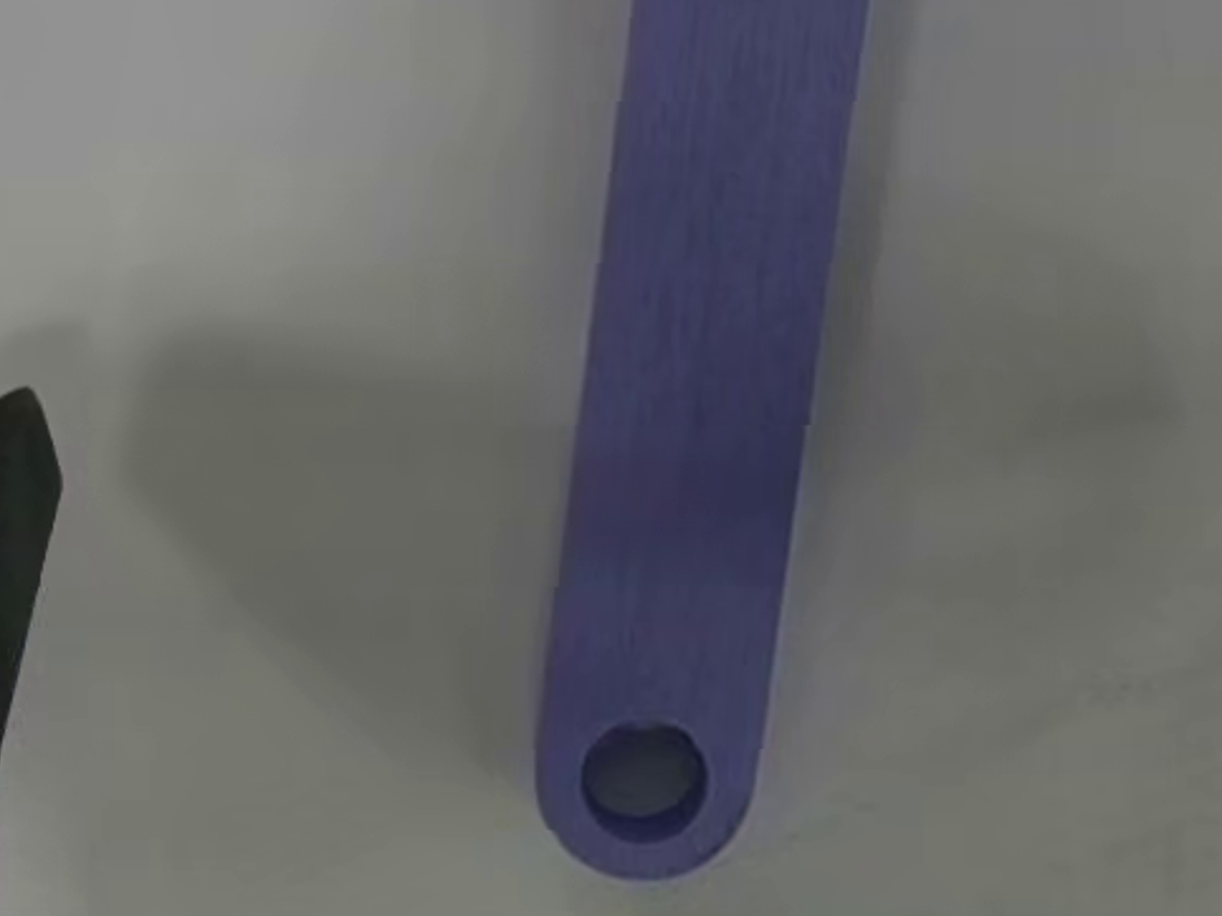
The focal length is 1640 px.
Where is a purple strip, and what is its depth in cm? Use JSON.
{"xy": [717, 325], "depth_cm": 12.8}
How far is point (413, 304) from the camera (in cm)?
13.7
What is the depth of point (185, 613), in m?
0.140
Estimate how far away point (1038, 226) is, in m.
0.135
